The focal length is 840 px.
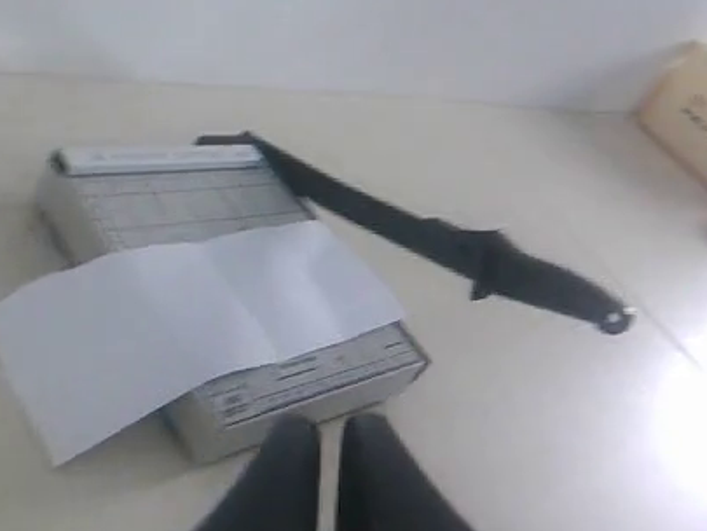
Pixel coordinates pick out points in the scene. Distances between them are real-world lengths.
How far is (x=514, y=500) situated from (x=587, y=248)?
420 mm

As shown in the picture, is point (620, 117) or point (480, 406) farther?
point (620, 117)

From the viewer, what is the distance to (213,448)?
0.45 metres

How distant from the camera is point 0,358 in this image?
0.46 m

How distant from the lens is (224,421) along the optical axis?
17.64 inches

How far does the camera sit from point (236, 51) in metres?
0.77

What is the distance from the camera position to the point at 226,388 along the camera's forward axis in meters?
0.47

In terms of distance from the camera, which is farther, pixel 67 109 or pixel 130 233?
pixel 67 109

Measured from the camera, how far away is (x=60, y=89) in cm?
66.5

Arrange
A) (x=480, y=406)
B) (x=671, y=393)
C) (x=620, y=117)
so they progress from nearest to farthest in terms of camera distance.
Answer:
(x=480, y=406) < (x=671, y=393) < (x=620, y=117)

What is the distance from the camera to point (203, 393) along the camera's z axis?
1.495 ft

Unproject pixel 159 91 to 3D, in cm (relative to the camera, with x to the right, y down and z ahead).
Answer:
(-16.9, -15.1, 73.3)

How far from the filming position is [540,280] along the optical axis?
0.51 meters

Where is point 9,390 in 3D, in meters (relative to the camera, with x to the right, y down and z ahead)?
(-0.183, 0.067, 0.444)

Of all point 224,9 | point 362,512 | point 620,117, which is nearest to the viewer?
point 362,512

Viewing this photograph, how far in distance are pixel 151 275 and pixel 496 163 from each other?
1.862ft

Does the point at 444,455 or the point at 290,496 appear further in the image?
the point at 444,455

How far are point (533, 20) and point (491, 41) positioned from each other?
61 millimetres

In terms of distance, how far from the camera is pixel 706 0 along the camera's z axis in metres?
1.23

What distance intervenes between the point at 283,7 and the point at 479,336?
342 millimetres

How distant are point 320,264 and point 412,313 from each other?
118mm

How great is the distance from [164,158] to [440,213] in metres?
0.32

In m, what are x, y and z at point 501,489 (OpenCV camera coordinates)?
(0.101, 0.153, 0.575)
